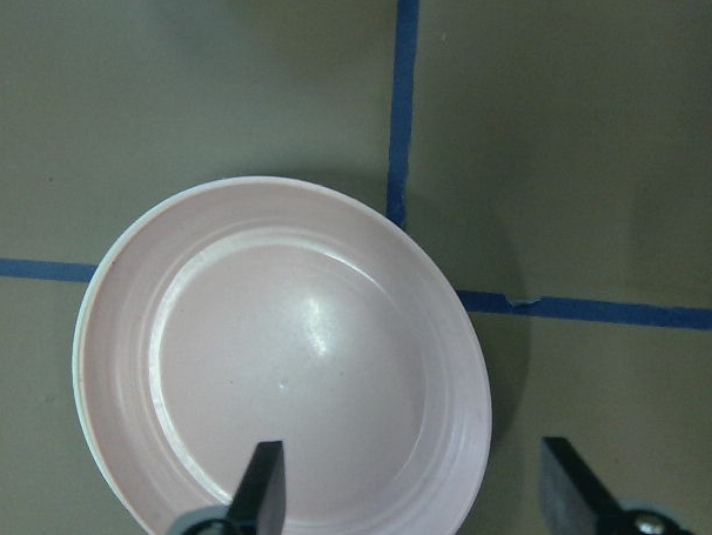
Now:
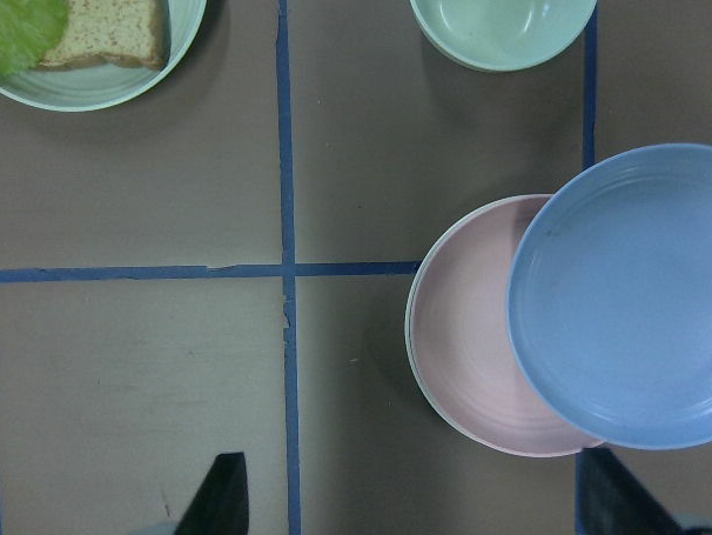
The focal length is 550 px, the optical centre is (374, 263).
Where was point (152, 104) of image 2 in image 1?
out of view
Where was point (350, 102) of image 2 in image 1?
[31, 17]
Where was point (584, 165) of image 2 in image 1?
[393, 133]
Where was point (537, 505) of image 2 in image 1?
out of view
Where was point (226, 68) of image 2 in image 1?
out of view
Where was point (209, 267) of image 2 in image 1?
out of view
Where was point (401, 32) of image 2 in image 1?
out of view
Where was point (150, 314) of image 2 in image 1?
out of view
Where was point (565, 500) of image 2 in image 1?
out of view
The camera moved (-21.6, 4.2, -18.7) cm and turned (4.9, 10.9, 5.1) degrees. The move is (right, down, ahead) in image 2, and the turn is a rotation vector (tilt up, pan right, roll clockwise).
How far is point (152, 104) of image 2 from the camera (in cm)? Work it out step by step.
Same point in image 1: out of view, so can't triangulate
Depth by eye: about 42.7 cm
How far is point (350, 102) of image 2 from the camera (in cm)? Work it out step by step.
Same point in image 1: (31, 17)
Lens distortion: small
Corrected for the turn = (31, 17) rotated by (-4.9, -10.9, -5.1) degrees = (-142, 78)
Disparity in x = -142 - 350 = -492 px
Pixels from centre = -142 - 374 = -516 px
Depth = (focal length * move right - pixels from centre * move ahead) / disparity = (550 * (-21.6) - (-516) * (-18.7)) / (-492) = (-11880 - 9649.2) / (-492) = -21529.2 / (-492) = 43.8 cm
